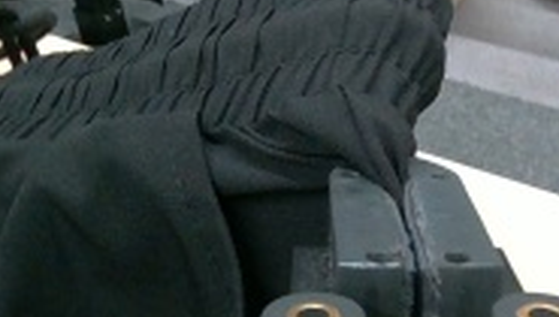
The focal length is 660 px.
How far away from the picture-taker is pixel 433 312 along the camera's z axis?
0.258ft

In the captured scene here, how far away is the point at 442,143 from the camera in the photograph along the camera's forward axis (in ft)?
4.389

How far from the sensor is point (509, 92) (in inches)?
57.08

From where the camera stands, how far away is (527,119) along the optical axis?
136.9 centimetres

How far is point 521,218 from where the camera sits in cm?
38.7

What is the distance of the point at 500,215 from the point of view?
0.390 metres

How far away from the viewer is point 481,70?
1523 millimetres

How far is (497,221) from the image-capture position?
38.6 centimetres
